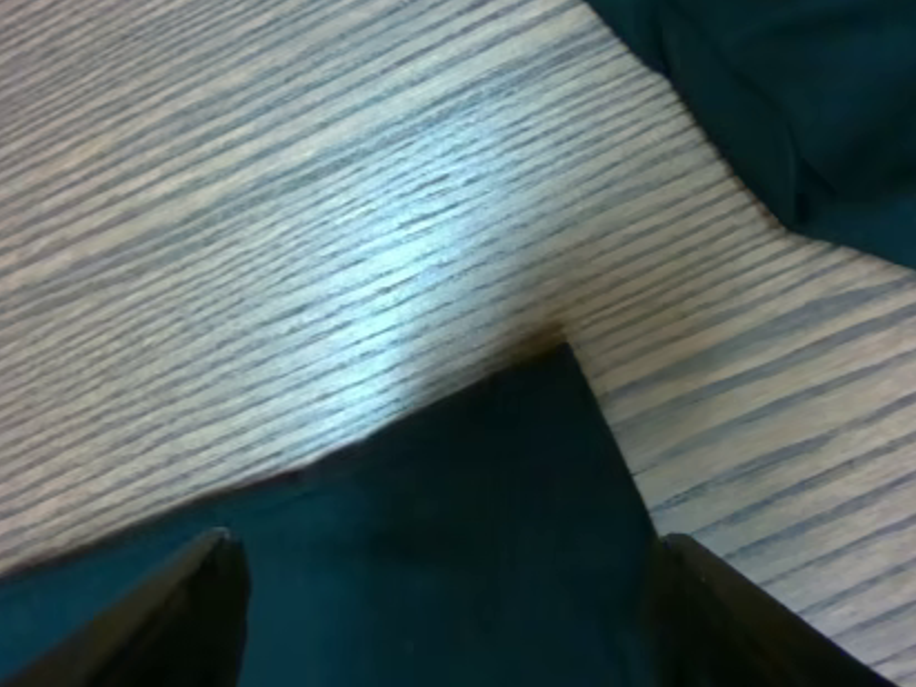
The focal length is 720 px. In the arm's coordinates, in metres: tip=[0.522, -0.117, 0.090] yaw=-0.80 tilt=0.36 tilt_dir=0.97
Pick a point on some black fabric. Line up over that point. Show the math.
Black fabric: at (905, 52)
Spot straight below the gripper: (470, 414)
Gap right in the picture ≈ 0.100 m
Gap up in the picture ≈ 0.088 m
Picture right, in the arm's axes = (cos(yaw), sin(yaw)) = (cos(-0.80), sin(-0.80)) = (0.697, -0.717)
Picture up, in the arm's axes = (-sin(yaw), cos(yaw)) = (0.717, 0.697)
Move = gap right × picture right + gap up × picture up = 0.100 × (0.697, -0.717) + 0.088 × (0.717, 0.697) = (0.133, -0.010) m
Target = tip + move = (0.522, -0.117) + (0.133, -0.010) = (0.655, -0.127) m
Distance to move = √(0.133² + (-0.010)²) = 0.133 m
Lined up before the move (within 0.02 m)? 0.133 ≥ 0.02, so no
